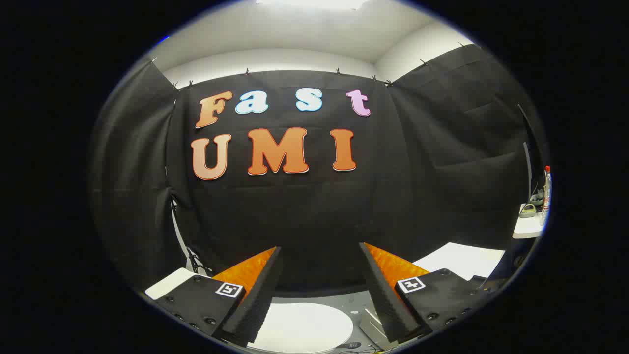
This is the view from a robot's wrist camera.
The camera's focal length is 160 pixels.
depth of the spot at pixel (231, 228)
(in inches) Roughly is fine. 38in
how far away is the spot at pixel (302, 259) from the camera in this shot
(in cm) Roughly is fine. 102cm
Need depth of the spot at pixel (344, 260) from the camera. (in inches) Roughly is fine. 42in
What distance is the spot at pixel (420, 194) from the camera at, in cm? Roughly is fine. 108cm
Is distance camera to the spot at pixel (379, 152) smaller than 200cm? Yes
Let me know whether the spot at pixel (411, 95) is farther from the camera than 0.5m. Yes
